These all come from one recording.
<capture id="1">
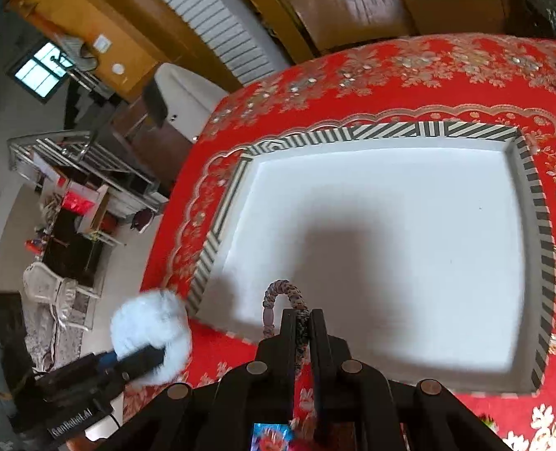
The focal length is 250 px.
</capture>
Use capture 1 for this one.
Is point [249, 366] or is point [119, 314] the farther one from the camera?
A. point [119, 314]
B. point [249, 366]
A
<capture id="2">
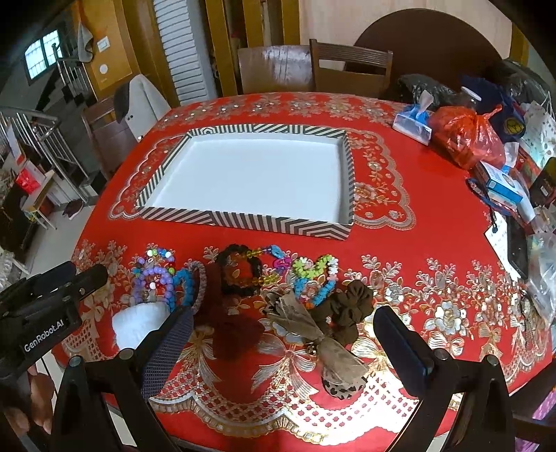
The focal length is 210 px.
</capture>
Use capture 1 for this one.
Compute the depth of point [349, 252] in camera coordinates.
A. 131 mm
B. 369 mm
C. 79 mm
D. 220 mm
D
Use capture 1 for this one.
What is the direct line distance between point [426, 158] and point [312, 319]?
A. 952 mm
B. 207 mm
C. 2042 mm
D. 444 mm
B
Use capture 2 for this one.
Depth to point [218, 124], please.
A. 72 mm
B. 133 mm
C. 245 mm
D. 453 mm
D
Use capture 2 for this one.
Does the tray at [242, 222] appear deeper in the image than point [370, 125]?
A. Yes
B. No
B
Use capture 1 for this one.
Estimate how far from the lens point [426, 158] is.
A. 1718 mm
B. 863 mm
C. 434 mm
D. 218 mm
D
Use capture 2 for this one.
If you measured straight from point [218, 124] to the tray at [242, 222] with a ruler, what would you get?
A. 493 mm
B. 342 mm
B
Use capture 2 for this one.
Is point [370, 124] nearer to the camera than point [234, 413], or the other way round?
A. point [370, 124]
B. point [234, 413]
B
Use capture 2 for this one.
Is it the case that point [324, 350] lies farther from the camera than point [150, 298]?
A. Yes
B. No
B
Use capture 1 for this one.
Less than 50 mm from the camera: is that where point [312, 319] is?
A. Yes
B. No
B
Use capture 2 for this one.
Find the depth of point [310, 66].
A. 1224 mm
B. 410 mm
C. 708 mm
C
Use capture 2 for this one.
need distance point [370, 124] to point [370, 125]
9 mm
